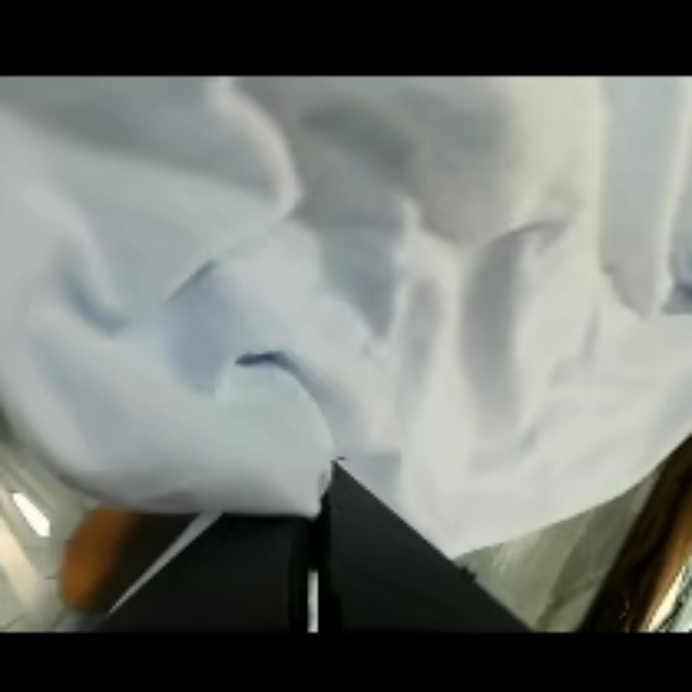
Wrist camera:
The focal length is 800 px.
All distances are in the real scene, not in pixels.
Question: Tell me the distance between the point at 21,547 and the point at 544,604.
Answer: Best guess: 50.5 cm.

Question: The point at 84,604 nearer to the lens than the point at 544,604?
Answer: Yes.

Question: Identify the one closer to the camera: the point at 475,557 or the point at 567,544.
Answer: That's the point at 475,557.

Question: Let me know the depth of the point at 21,547.
Answer: It's about 17.7 cm away.

Question: Judging from the image, how far is the point at 567,544 from the point at 84,604?
Answer: roughly 45.6 cm

